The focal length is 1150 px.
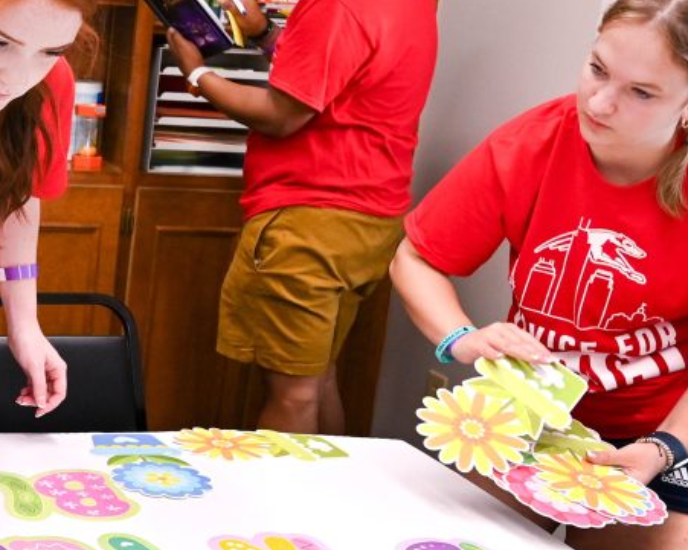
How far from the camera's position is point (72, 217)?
10.3 ft

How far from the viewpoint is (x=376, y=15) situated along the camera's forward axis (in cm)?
274

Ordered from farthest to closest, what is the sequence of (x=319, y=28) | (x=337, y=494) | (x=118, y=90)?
(x=118, y=90) > (x=319, y=28) > (x=337, y=494)

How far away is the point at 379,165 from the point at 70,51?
59.1 inches

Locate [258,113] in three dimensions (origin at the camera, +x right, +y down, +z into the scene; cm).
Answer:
(-21, -40, 280)

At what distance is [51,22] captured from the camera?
4.24 ft

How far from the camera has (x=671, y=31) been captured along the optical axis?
1652 mm

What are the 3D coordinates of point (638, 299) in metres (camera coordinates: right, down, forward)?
(0.43, 0.04, 1.78)

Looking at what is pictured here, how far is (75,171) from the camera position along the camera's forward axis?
3.15 m

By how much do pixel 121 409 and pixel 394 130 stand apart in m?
1.21

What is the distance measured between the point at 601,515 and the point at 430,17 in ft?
5.47

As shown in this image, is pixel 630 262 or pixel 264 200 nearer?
pixel 630 262

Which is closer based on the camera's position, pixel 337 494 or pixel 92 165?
pixel 337 494

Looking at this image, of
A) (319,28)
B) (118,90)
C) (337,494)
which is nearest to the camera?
(337,494)

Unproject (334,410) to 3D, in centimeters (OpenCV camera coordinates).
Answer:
(-3, 38, 322)

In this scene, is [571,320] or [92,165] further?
[92,165]

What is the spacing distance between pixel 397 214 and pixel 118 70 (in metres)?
0.92

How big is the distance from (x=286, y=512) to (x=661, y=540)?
65cm

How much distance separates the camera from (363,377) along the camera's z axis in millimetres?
3623

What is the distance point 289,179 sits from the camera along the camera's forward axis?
289 cm

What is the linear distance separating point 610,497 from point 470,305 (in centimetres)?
162

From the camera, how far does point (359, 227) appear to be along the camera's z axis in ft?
9.52

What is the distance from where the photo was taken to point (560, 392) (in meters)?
1.68
